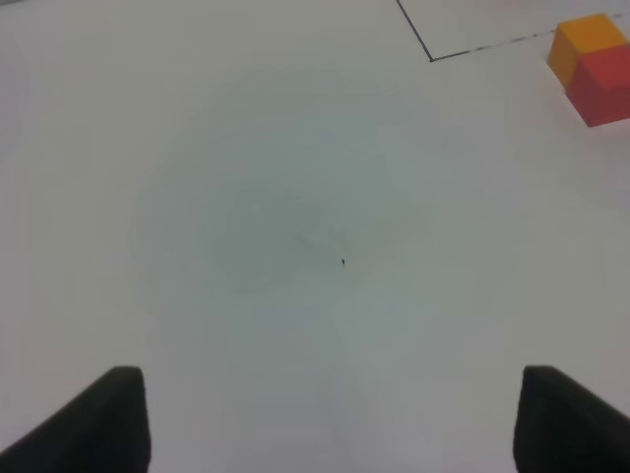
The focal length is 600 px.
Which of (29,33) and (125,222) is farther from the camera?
(29,33)

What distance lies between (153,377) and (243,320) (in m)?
0.064

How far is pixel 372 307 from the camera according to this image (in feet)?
1.254

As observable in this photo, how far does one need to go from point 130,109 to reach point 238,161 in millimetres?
121

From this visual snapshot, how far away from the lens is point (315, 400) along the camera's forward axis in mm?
347

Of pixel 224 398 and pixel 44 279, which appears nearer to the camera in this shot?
pixel 224 398

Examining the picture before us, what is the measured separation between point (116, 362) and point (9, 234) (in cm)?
14.8

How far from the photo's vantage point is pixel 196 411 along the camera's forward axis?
349mm

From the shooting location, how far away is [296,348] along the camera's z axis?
36.9 cm

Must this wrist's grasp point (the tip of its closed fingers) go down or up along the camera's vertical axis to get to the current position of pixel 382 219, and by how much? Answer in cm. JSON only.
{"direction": "up", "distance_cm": 4.5}

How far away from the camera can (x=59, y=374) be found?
37.1 centimetres

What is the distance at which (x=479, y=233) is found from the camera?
16.27 inches

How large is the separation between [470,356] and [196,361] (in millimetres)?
166

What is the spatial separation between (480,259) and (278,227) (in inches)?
5.61

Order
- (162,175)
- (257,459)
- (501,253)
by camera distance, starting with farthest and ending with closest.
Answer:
(162,175) > (501,253) > (257,459)

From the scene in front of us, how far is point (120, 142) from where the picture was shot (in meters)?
0.497

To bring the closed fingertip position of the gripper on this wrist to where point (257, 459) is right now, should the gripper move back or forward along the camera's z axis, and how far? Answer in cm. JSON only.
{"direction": "forward", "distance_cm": 20.6}

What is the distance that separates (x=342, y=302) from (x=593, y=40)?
0.295 metres

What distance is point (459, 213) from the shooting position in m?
0.425

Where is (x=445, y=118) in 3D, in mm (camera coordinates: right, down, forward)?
(101, -99, 486)

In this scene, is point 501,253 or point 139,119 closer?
point 501,253

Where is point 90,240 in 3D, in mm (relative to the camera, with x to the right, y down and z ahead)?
(-167, 0, 435)

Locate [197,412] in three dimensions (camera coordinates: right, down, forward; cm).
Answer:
(-7.2, 10.0, 34.9)

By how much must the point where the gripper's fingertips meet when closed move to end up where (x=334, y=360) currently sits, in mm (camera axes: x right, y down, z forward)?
(5, 42, 238)

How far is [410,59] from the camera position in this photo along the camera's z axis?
536 millimetres

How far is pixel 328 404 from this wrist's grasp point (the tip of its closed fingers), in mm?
231

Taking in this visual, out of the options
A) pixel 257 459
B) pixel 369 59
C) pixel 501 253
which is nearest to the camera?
pixel 257 459
